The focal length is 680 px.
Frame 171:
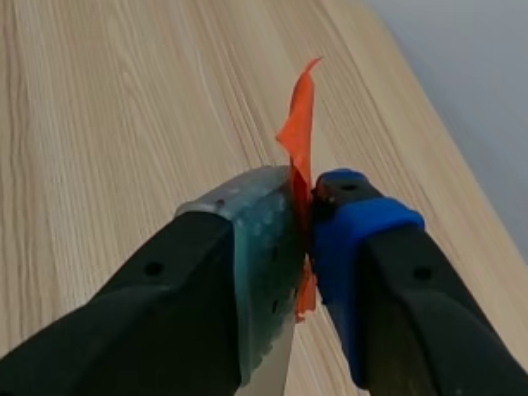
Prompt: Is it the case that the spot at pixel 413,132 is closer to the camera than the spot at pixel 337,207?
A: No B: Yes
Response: A

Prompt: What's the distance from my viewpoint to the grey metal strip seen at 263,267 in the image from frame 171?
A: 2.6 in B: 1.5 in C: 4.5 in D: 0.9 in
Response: C

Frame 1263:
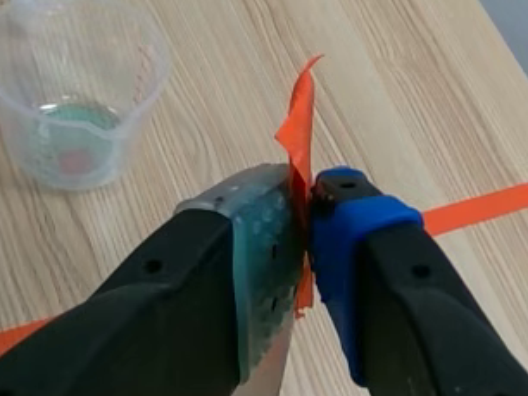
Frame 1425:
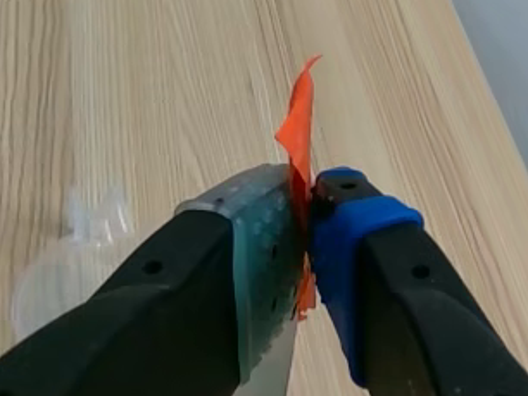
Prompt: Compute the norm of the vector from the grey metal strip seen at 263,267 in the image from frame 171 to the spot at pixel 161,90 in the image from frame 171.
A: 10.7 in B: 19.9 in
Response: B

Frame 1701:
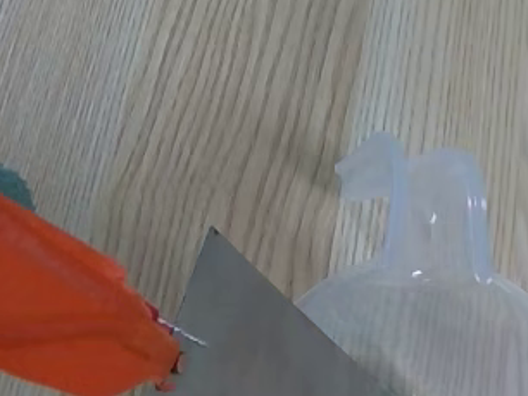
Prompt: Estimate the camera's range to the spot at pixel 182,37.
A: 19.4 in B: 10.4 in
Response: B

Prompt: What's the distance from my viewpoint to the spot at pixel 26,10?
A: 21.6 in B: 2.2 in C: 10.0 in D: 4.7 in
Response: C

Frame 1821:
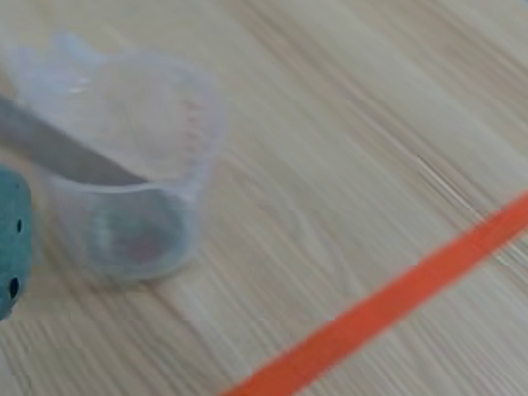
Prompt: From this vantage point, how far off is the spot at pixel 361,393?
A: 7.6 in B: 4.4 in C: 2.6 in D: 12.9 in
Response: D

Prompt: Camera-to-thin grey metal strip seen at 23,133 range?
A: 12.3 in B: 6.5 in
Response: A

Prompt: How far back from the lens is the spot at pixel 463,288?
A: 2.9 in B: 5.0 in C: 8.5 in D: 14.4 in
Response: D

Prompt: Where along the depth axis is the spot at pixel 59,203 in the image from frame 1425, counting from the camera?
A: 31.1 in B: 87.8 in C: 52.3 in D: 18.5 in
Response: D

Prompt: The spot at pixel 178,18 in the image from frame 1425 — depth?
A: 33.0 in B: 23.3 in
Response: B

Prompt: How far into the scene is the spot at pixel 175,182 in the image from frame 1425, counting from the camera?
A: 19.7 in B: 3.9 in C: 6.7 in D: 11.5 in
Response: A

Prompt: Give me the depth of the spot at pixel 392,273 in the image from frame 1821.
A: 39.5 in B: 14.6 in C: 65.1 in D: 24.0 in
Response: B

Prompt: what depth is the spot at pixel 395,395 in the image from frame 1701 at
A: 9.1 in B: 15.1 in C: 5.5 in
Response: A

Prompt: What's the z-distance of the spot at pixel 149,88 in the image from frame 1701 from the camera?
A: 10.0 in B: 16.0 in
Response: A

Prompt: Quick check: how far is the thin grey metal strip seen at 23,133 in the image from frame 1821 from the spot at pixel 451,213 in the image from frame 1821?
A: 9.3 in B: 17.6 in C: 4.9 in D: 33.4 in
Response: A

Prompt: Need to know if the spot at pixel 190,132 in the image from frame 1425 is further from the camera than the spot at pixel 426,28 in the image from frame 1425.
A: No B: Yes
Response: A

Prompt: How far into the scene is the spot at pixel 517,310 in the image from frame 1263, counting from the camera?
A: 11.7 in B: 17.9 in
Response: B

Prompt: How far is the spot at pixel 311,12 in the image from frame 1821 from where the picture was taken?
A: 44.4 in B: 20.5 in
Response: B

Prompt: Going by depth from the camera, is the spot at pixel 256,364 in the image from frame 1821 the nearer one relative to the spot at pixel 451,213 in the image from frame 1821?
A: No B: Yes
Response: B

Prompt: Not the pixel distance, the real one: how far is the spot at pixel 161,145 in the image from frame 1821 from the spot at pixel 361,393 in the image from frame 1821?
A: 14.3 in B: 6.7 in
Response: B

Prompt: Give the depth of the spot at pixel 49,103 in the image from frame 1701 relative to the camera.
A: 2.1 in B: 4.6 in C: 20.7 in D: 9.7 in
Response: D

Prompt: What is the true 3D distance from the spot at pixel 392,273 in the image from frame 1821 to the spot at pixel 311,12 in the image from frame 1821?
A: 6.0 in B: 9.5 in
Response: B

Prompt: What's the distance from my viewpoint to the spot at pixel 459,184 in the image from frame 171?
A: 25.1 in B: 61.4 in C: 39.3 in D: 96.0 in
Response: A

